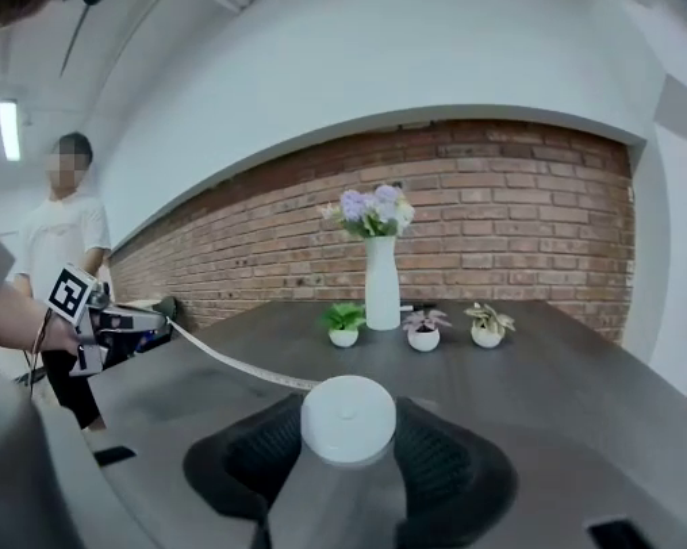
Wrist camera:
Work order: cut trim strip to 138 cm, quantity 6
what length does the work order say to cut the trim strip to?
138 cm
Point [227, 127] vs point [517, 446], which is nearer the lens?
point [517, 446]
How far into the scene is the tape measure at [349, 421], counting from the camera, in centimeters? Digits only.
8
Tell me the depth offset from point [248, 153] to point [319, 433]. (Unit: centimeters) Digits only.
-71
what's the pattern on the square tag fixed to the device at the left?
black and white blocky fiducial pattern
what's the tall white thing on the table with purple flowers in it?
a vase
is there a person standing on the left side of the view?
yes, one in a white top
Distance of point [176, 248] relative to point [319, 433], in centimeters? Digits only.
176
